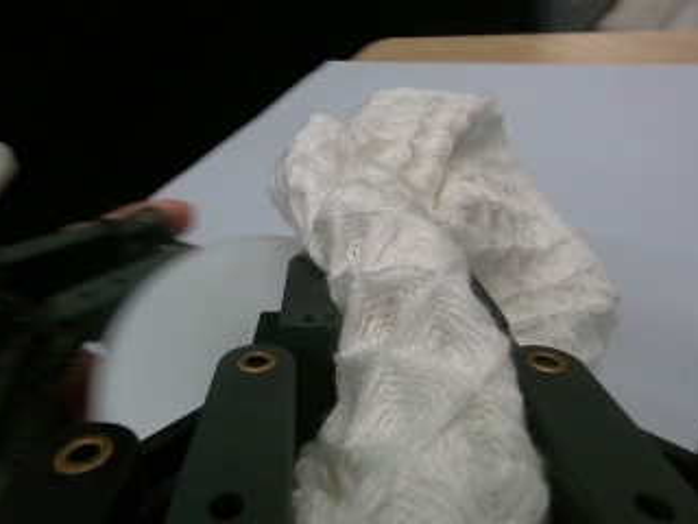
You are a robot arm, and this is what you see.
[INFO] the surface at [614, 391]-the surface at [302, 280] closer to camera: the surface at [302, 280]
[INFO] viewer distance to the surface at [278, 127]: 49.8 centimeters
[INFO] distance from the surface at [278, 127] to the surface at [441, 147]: 41.7 centimeters
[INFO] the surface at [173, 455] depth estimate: 6.6 centimeters
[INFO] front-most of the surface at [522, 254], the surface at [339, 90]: the surface at [522, 254]
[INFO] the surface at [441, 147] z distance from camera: 10.9 centimeters
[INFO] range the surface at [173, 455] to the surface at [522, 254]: 9.1 centimeters
